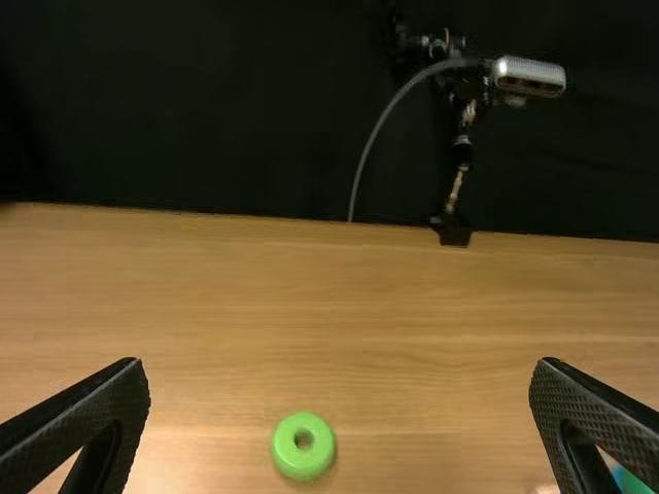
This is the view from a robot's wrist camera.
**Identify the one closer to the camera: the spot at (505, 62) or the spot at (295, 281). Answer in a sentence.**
In the comparison between the spot at (505, 62) and the spot at (295, 281), the closer to the camera is the spot at (505, 62).

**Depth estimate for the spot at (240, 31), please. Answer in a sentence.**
The z-distance from the camera to the spot at (240, 31) is 21.2 in.

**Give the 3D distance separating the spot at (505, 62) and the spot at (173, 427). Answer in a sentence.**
In the real scene, the spot at (505, 62) and the spot at (173, 427) are separated by 19.2 in, point to point.

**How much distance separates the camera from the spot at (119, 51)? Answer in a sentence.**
The camera's distance to the spot at (119, 51) comes out to 21.2 in.

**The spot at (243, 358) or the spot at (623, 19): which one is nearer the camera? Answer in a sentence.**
The nearer to the camera, of the spot at (243, 358) and the spot at (623, 19), is the spot at (243, 358).

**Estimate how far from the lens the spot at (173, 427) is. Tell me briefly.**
The camera depth at the spot at (173, 427) is 13.3 in.

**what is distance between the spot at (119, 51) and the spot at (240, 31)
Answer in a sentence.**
The actual distance between the spot at (119, 51) and the spot at (240, 31) is close to 6.5 in.

